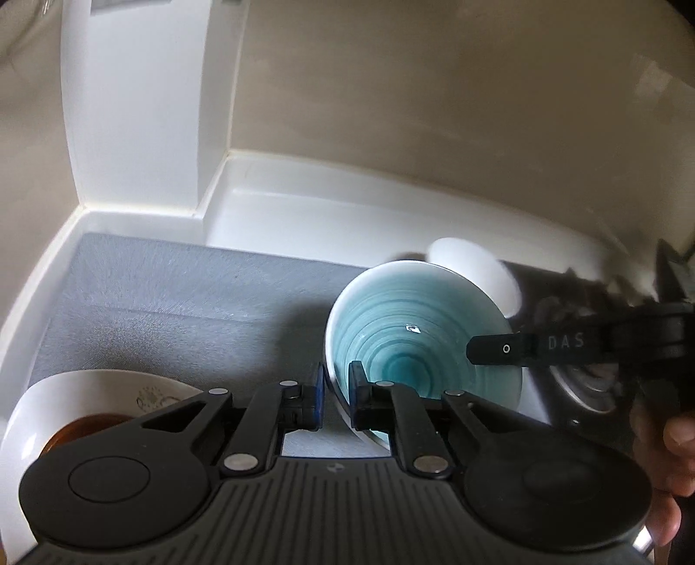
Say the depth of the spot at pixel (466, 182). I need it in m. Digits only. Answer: 0.471
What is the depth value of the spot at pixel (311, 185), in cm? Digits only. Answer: 44.2
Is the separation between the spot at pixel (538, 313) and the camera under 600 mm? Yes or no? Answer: Yes.
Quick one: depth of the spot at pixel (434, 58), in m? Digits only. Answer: 0.322
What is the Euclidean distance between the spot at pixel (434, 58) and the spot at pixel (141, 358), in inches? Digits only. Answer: 18.2
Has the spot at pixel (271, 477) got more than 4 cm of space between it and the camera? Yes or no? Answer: Yes.
